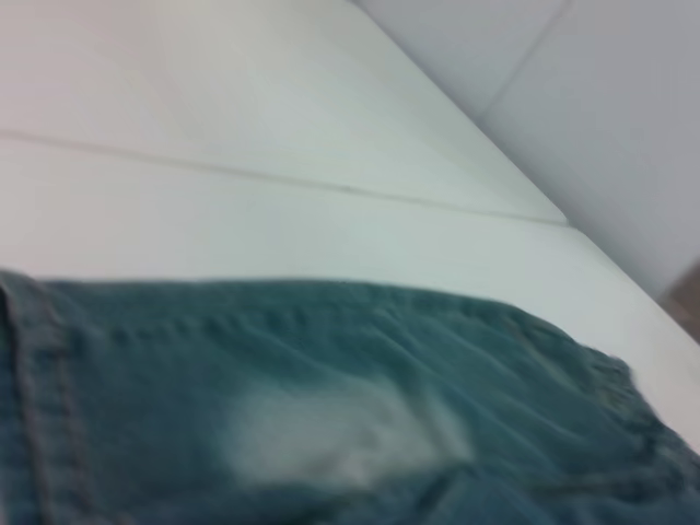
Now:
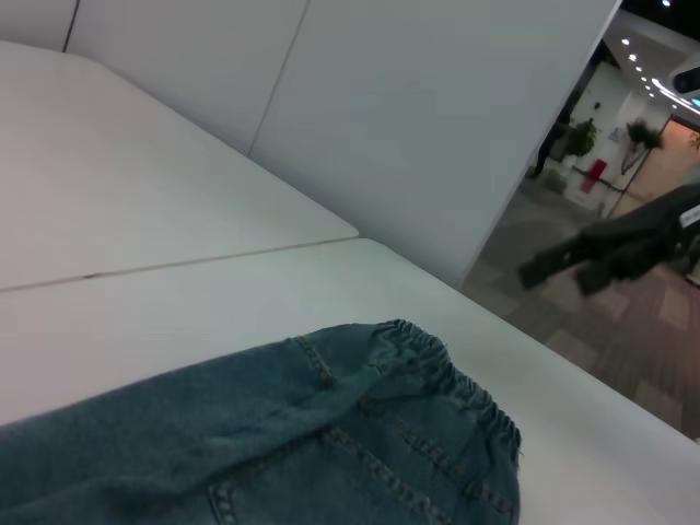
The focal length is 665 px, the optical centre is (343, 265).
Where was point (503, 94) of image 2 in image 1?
out of view
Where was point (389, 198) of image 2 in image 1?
[608, 193]
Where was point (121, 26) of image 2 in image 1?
out of view
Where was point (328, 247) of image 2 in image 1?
[538, 223]
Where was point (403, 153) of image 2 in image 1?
[635, 152]
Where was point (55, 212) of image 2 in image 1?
[326, 131]
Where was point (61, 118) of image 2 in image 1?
[334, 55]
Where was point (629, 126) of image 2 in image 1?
out of view
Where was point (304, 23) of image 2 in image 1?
[570, 8]
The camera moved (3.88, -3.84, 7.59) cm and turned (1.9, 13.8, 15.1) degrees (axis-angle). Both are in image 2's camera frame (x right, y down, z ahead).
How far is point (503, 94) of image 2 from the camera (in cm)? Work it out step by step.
In image 1: out of view, so can't triangulate
Depth ≈ 85.3 cm
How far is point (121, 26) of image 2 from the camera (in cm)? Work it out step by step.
In image 1: out of view, so can't triangulate
Depth ≈ 110.3 cm
